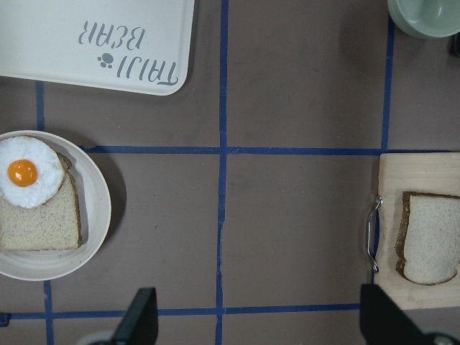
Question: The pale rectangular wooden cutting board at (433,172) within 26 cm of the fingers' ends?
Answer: No

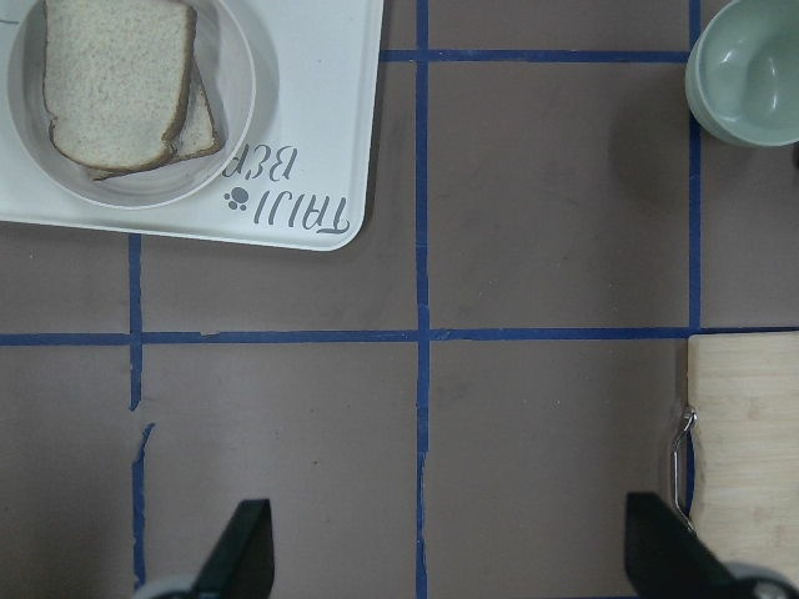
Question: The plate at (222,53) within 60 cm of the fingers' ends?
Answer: Yes

